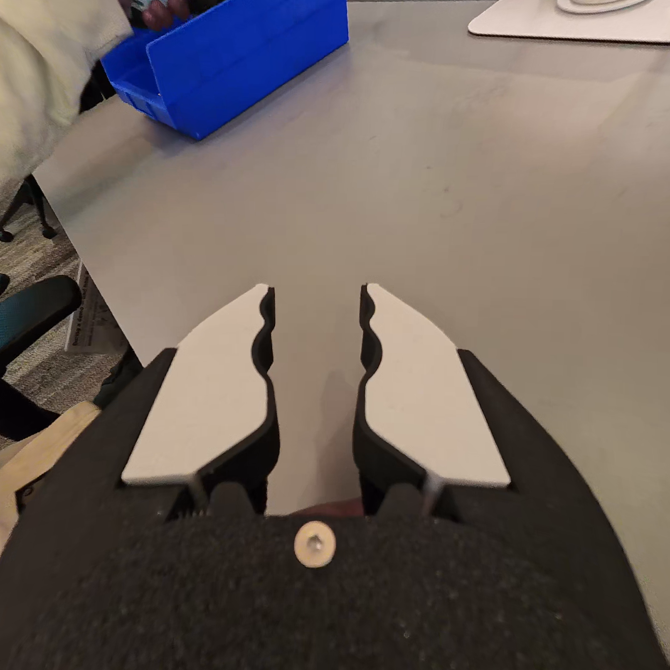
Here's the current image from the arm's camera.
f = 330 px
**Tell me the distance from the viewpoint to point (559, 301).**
approximately 18.8 cm

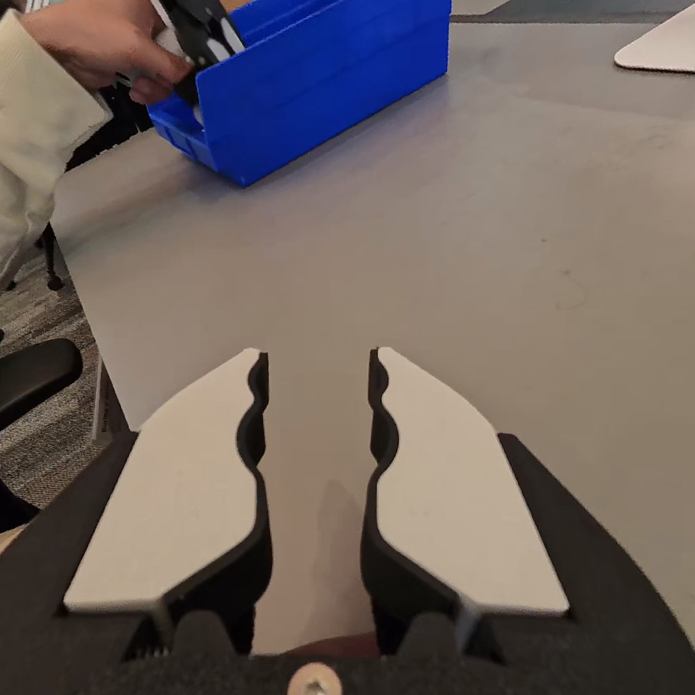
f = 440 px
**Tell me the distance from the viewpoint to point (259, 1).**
approximately 55.6 cm

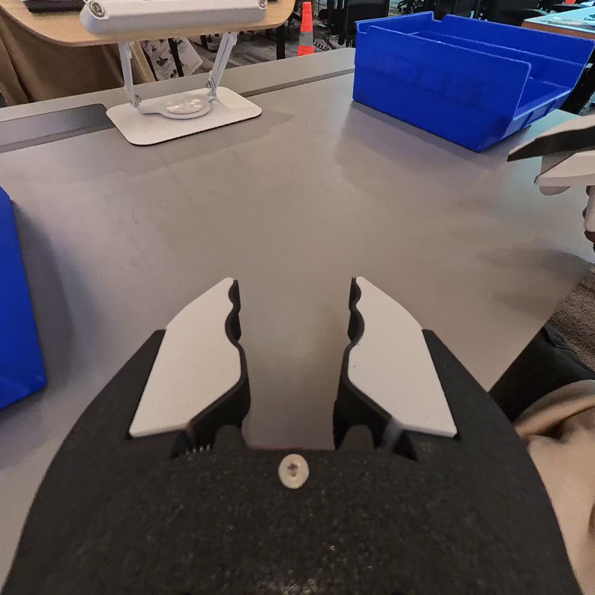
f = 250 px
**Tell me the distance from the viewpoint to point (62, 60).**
approximately 113.1 cm

